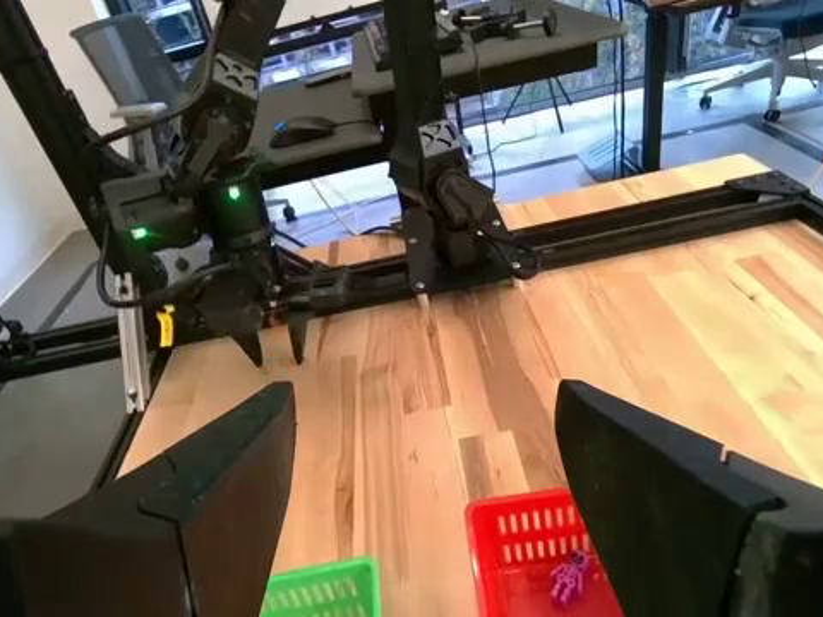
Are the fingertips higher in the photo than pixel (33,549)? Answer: Yes.
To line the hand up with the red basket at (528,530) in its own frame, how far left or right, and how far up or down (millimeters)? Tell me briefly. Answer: Go 81 millimeters right and 196 millimeters down.
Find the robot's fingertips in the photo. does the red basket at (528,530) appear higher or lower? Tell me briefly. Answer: The red basket at (528,530) is lower in the photo.
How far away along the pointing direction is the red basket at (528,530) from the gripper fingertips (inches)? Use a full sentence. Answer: The forward distance from the fingertips along the tool axis to the red basket at (528,530) is 7.0 inches.
